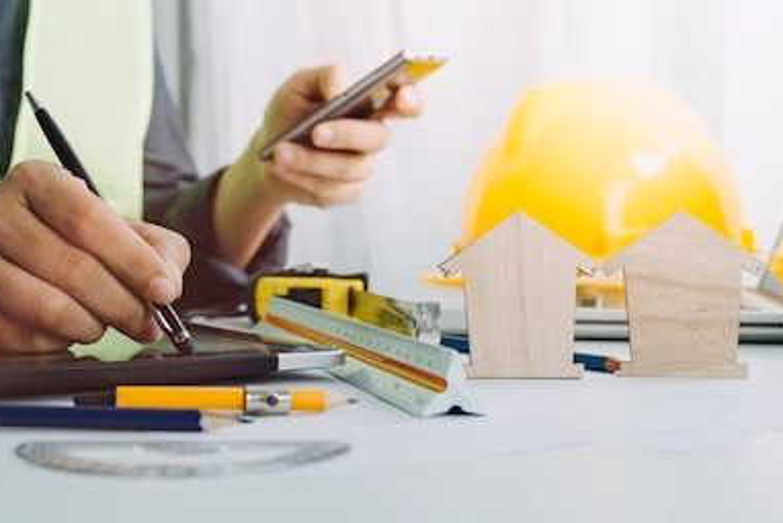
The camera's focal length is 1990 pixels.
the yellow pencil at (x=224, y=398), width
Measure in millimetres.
~9 mm

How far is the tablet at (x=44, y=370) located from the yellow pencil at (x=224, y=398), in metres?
~0.083 m

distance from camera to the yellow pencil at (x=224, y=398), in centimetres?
~84.5 cm

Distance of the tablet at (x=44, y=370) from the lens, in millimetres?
~870 mm

